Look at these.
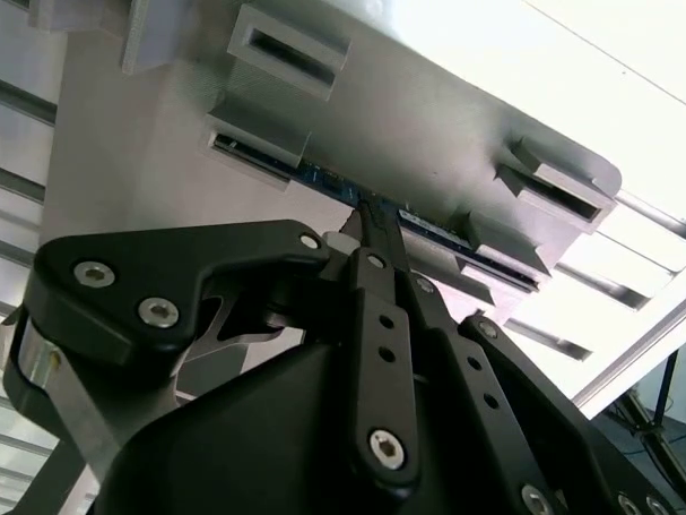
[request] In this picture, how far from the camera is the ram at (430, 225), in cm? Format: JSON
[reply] {"value_cm": 18}
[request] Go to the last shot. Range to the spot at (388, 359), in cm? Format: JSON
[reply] {"value_cm": 9}
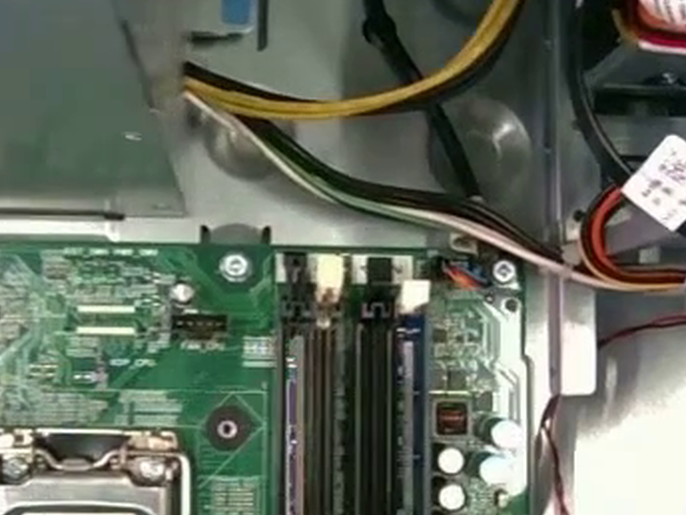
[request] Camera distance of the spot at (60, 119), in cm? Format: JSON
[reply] {"value_cm": 14}
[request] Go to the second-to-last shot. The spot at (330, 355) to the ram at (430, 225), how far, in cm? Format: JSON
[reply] {"value_cm": 10}
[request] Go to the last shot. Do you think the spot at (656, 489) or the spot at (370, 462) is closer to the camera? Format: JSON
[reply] {"value": "spot at (370, 462)"}
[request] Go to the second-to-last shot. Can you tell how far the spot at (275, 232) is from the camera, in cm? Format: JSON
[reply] {"value_cm": 11}
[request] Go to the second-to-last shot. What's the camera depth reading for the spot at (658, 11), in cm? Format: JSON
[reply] {"value_cm": 15}
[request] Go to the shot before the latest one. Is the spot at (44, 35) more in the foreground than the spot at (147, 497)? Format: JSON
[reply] {"value": false}
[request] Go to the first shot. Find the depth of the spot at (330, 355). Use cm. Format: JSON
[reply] {"value_cm": 9}
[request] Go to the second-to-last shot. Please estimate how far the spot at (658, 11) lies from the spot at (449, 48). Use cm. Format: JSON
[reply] {"value_cm": 7}
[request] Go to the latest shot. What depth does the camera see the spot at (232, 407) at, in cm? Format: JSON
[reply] {"value_cm": 21}
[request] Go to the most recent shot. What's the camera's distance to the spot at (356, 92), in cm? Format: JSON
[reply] {"value_cm": 23}
